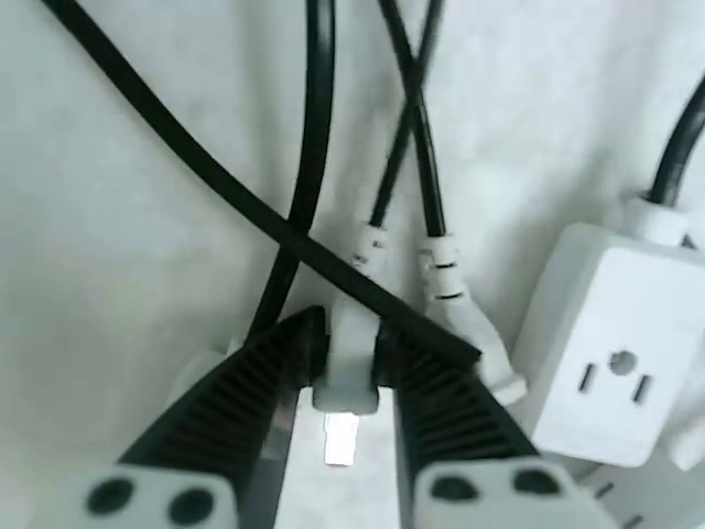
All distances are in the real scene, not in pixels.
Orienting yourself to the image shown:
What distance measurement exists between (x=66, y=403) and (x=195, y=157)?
8.1cm

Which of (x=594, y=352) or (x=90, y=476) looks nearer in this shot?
(x=90, y=476)

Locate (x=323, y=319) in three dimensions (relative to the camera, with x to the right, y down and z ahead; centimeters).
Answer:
(-0.6, 1.6, 12.8)

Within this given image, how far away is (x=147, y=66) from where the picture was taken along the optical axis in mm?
117

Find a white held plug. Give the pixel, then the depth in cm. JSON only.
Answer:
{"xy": [353, 368], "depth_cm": 11.5}

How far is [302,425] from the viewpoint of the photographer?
5.42 inches

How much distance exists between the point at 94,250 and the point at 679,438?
0.161 metres

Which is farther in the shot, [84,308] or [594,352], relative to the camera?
[84,308]

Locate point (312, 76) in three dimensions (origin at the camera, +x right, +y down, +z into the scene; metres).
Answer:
(-0.007, -0.036, 0.099)

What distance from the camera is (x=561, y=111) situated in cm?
11.4

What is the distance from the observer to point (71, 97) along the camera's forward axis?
0.119 m

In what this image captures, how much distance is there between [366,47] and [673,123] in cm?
7.2

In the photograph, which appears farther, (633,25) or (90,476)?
(633,25)

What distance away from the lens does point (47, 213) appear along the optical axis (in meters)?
0.126

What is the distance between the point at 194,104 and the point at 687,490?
148mm

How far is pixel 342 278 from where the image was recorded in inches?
4.31

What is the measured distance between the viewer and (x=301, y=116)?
0.389 ft

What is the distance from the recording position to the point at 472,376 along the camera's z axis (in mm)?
101
